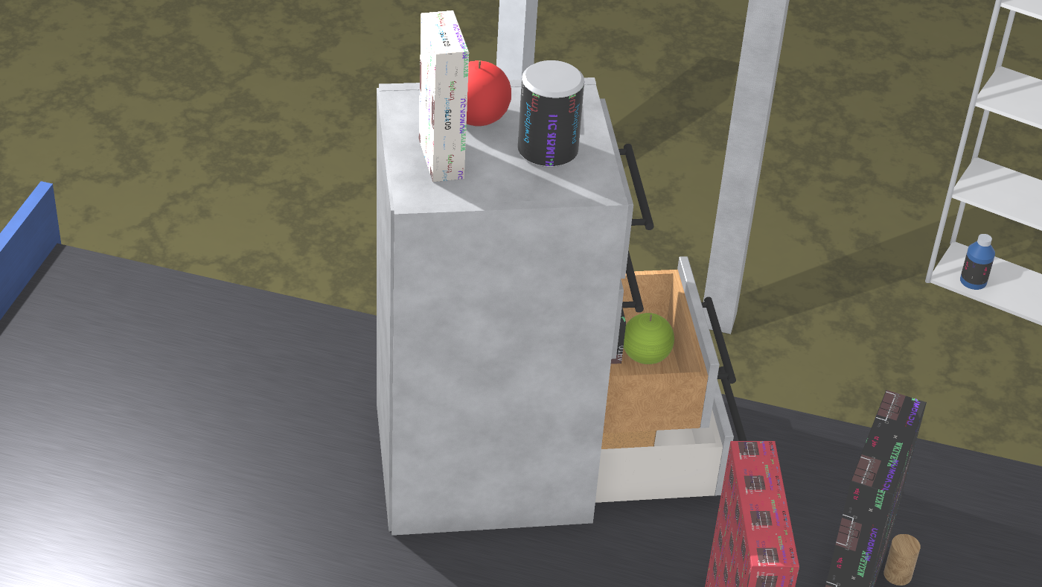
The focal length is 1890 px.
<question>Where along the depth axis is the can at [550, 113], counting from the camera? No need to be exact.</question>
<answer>223 cm.</answer>
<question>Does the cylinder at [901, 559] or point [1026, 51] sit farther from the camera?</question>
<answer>Point [1026, 51].</answer>
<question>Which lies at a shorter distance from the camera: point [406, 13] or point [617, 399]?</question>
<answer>Point [617, 399].</answer>
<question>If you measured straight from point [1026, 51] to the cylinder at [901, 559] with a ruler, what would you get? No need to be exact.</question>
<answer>290 cm.</answer>
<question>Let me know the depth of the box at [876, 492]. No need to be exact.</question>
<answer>229 cm.</answer>
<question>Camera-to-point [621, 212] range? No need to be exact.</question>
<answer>224 cm.</answer>
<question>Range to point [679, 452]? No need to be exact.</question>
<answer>256 cm.</answer>
